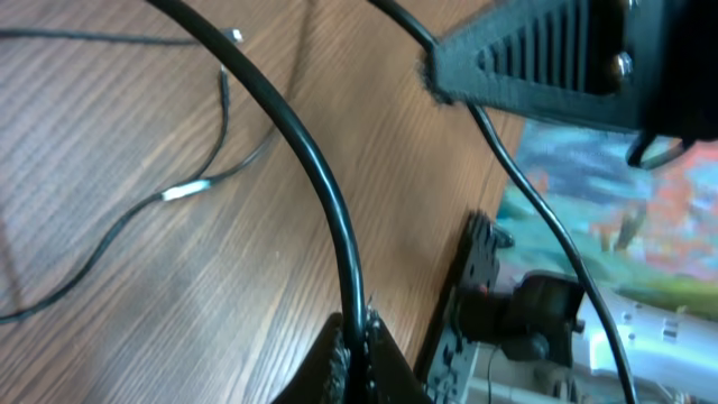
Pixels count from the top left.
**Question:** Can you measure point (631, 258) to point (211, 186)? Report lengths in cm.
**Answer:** about 129.4 cm

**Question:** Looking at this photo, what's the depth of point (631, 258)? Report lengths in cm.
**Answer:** about 114.0 cm

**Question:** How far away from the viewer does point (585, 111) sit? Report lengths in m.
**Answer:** about 0.127 m

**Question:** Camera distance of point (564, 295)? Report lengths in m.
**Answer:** about 0.366 m

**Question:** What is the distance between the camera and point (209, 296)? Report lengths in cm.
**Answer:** about 31.5 cm

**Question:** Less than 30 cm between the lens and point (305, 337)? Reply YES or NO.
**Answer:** NO

